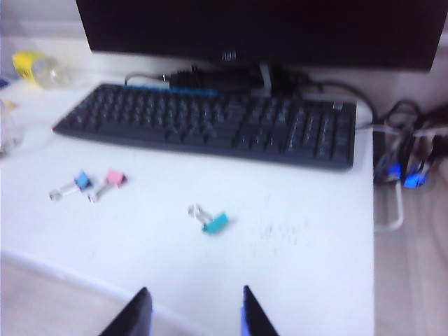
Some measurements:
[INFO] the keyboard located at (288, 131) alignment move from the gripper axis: 8.4 centimetres right, then 10.1 centimetres down.
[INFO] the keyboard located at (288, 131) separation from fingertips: 35.5 centimetres.
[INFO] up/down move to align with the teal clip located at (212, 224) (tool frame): 13.4 centimetres down.
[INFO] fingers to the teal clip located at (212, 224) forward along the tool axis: 17.9 centimetres.
